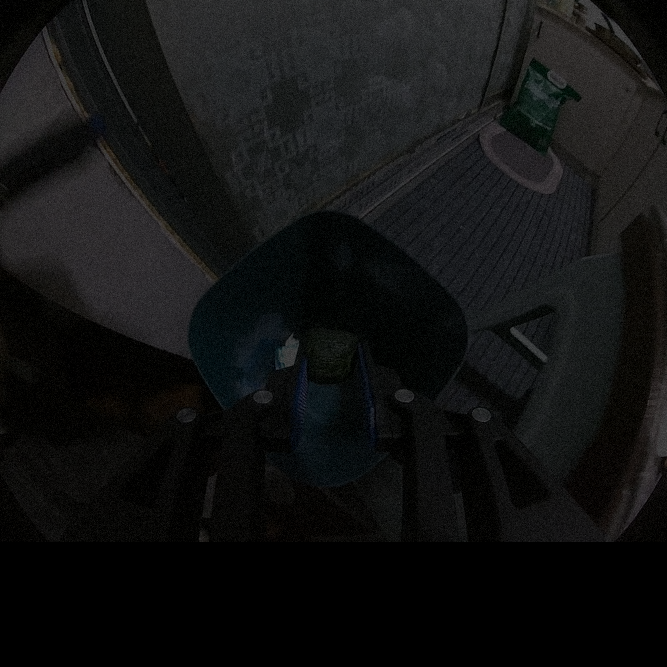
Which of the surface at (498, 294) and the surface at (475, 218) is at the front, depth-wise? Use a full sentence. From the camera's viewpoint, the closer of the surface at (498, 294) and the surface at (475, 218) is the surface at (498, 294).
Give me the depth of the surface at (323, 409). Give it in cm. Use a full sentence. In camera coordinates, the surface at (323, 409) has a depth of 42.9 cm.
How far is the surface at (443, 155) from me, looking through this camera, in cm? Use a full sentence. In this image, the depth of the surface at (443, 155) is roughly 66.2 cm.
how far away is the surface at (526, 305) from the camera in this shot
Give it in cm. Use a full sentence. The range from the camera to the surface at (526, 305) is 19.0 cm.
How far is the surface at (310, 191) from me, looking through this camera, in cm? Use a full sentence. The camera sees the surface at (310, 191) at a depth of 41.0 cm.
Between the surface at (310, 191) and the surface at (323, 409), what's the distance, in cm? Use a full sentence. A string stretched from the surface at (310, 191) to the surface at (323, 409) would measure 38.7 cm.
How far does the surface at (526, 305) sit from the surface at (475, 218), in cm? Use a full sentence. distance from the surface at (475, 218) to the surface at (526, 305) is roughly 50.7 cm
